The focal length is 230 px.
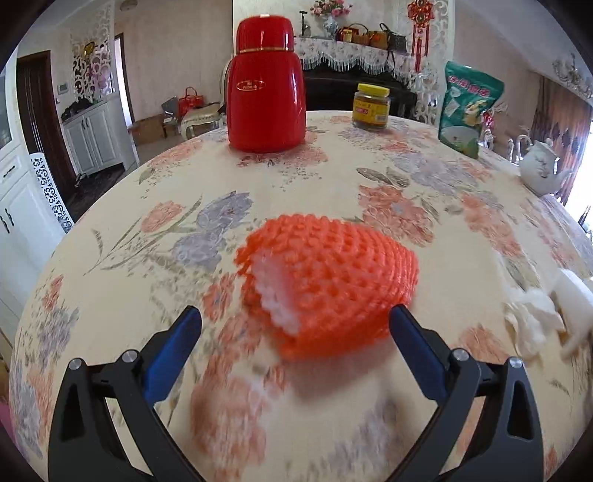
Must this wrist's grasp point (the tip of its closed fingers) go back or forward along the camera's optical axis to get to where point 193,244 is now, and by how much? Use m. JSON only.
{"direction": "forward", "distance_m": 0.066}

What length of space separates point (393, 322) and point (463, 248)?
165 millimetres

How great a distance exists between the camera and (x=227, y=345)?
0.132m

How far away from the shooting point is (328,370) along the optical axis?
0.123m

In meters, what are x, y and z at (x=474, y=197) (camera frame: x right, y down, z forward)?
(0.290, -0.075, 0.280)

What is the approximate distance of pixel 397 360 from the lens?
0.409 ft

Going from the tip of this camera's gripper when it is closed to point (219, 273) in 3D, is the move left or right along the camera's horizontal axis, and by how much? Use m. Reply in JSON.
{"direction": "left", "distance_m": 0.060}

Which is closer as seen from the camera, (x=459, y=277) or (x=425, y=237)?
(x=459, y=277)

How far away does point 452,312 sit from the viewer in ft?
0.483

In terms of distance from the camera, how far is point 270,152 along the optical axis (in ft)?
1.135

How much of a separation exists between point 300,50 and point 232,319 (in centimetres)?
225.0

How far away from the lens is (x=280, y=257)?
0.354 feet

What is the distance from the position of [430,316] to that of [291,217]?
0.128 meters

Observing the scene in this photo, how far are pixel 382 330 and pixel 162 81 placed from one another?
4106 millimetres

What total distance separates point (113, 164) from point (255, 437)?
321.9 centimetres

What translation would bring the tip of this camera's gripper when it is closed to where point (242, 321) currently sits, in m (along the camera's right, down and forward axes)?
(-0.036, 0.017, 0.015)

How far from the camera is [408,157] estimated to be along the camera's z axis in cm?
36.5

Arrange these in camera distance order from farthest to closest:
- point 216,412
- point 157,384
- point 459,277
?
point 459,277, point 216,412, point 157,384

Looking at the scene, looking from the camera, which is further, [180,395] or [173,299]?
[173,299]

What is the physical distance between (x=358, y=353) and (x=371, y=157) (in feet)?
1.034

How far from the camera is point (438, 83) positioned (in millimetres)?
1454

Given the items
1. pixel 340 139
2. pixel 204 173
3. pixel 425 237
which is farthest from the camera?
pixel 340 139

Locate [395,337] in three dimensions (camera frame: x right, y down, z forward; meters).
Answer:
(0.051, 0.047, 0.102)

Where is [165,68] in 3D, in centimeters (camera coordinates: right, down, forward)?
(-201.5, -272.6, 231.6)

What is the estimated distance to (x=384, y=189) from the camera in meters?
0.273

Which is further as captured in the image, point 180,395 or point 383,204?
point 383,204

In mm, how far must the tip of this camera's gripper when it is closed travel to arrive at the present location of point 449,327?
122
